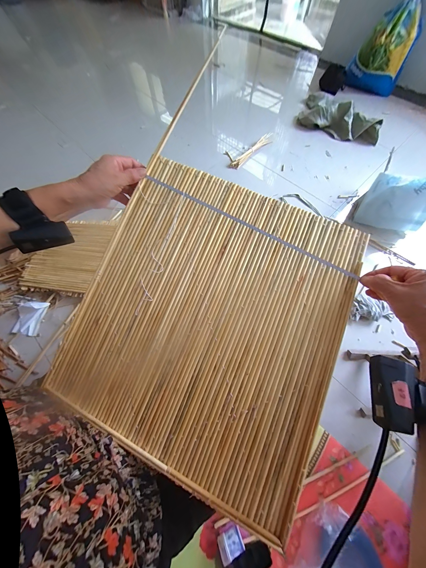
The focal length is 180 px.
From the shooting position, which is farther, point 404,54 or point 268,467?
point 404,54

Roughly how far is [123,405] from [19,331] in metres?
0.785

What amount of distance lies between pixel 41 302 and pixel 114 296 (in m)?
0.730

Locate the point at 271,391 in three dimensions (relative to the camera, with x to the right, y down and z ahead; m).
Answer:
(0.091, 0.169, 0.281)

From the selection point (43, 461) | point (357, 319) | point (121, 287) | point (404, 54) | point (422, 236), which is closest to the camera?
point (43, 461)

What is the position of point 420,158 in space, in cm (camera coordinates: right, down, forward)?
(133.7, -81.0, 115.9)

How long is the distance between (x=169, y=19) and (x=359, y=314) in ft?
9.393

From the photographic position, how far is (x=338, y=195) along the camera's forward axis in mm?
1043

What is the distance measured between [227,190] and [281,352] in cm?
31.2

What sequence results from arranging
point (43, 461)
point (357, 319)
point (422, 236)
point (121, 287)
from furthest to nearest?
point (422, 236) → point (357, 319) → point (121, 287) → point (43, 461)

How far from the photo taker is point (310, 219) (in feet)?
1.114

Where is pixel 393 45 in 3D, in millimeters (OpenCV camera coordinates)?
(1213, -1609, 1211)

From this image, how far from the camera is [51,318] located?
783 millimetres

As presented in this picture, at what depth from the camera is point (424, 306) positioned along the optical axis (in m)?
0.223

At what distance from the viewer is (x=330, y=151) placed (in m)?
1.172

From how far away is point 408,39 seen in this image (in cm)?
118.4

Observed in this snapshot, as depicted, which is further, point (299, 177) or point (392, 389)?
point (299, 177)

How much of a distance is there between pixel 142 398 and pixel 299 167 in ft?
4.606

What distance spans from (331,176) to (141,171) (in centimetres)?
121.2

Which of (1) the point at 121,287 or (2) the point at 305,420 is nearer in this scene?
(2) the point at 305,420

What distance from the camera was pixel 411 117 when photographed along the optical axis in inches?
51.96

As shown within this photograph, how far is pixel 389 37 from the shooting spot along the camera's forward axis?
3.940ft

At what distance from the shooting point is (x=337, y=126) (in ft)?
3.949
